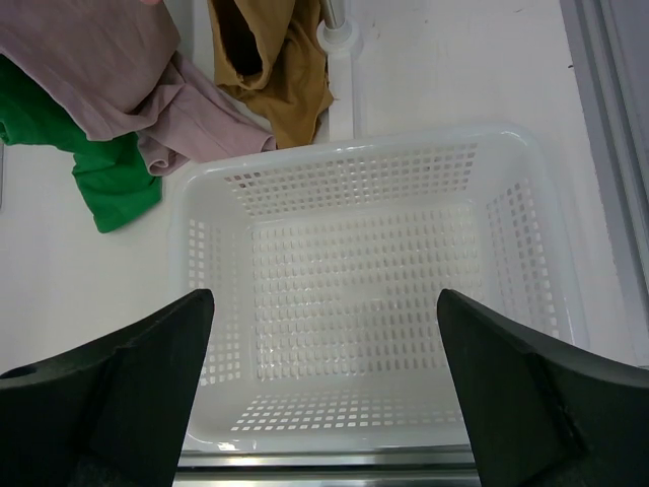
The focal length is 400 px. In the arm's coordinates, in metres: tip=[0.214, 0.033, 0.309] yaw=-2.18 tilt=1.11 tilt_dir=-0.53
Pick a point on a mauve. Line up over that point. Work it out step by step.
Mauve: at (122, 60)
Spot straight below the gripper: (373, 327)
Offset right in the image ≈ -0.243 m
Offset up in the image ≈ 0.271 m
Image right, in the arm's axes = (cos(yaw), sin(yaw)) = (cos(-2.18), sin(-2.18)) = (-0.572, -0.820)
Image up, in the arm's axes = (-sin(yaw), cos(yaw)) = (0.820, -0.572)
Move = offset right · image right + offset up · image up = -0.243 · (-0.572, -0.820) + 0.271 · (0.820, -0.572) = (0.361, 0.044) m
New position = tip + move = (0.214, 0.033) + (0.361, 0.044) = (0.575, 0.077) m
Length of the move = √(0.361² + 0.044²) = 0.364 m
Lined up already (within 0.02 m)? 0.364 ≥ 0.02, so no
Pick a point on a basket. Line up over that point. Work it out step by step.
Basket: at (219, 184)
Spot straight below the gripper: (373, 327)
Offset right in the image ≈ -0.144 m
Offset up in the image ≈ 0.141 m
Image right, in the arm's axes = (cos(yaw), sin(yaw)) = (cos(-2.18), sin(-2.18)) = (-0.572, -0.820)
Image up, in the arm's axes = (-sin(yaw), cos(yaw)) = (0.820, -0.572)
Move = offset right · image right + offset up · image up = -0.144 · (-0.572, -0.820) + 0.141 · (0.820, -0.572) = (0.198, 0.037) m
New position = tip + move = (0.214, 0.033) + (0.198, 0.037) = (0.412, 0.070) m
Length of the move = √(0.198² + 0.037²) = 0.201 m
Lined up already (within 0.02 m)? 0.201 ≥ 0.02, so no
